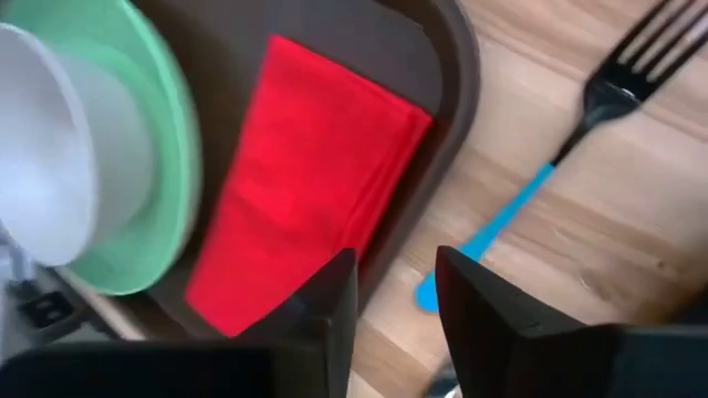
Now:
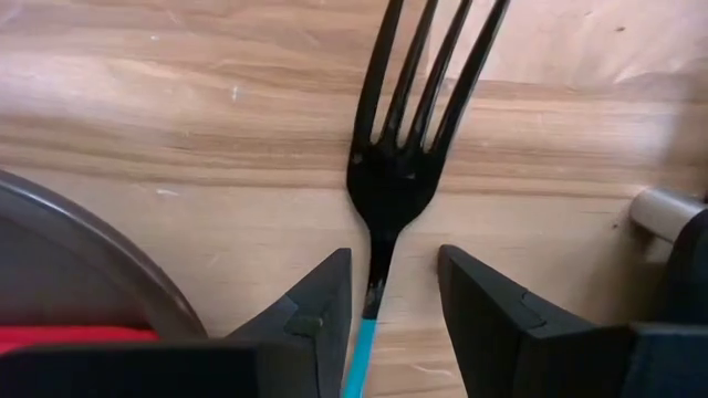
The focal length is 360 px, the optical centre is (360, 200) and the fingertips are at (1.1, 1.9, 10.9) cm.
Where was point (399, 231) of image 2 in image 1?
[597, 121]
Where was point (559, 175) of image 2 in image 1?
out of view
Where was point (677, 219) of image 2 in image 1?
out of view
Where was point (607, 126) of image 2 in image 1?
out of view
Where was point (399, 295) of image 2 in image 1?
[574, 171]
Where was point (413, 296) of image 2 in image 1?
[582, 176]
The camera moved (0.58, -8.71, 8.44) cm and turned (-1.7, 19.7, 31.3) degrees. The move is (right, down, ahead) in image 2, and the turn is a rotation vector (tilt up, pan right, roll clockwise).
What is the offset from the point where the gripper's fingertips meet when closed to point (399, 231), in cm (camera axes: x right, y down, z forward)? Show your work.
Same point in image 1: (597, 121)
Lens distortion: small
Corrected for the turn = (597, 121) rotated by (1.7, -19.7, -31.3) degrees = (388, 51)
Parallax in y = 51 - 231 = -180 px
Pixels from centre = 51 - 200 = -149 px
Depth = (focal length * move down - pixels from centre * move ahead) / parallax = (360 * (-8.71) - (-149) * 8.44) / (-180) = (-3135.6 - (-1257.56)) / (-180) = -1878.04 / (-180) = 10.4 cm
Right of the camera = (x - centre x) * depth / focal length = (399 - 360) * 10.4 / 360 = 1.1 cm
Down from the camera = (y - centre y) * depth / focal length = (231 - 200) * 10.4 / 360 = 0.9 cm
From the fingertips = (right, down, depth) - fingertips = (1.1, 0.9, 10.4) - (1.1, 1.9, 10.9) = (0.0, -1.0, -0.5) cm
Between the fingers? maybe
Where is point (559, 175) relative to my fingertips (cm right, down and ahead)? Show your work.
Same point in image 1: out of view, so can't triangulate
Depth ≈ 10.2 cm
Right of the camera = (x - centre x) * depth / focal length = (559 - 360) * 10.2 / 360 = 5.6 cm
Down from the camera = (y - centre y) * depth / focal length = (175 - 200) * 10.2 / 360 = -0.7 cm
From the fingertips = (right, down, depth) - fingertips = (5.6, -0.7, 10.2) - (1.1, 1.9, 10.9) = (4.5, -2.6, -0.7) cm
Between the fingers? no
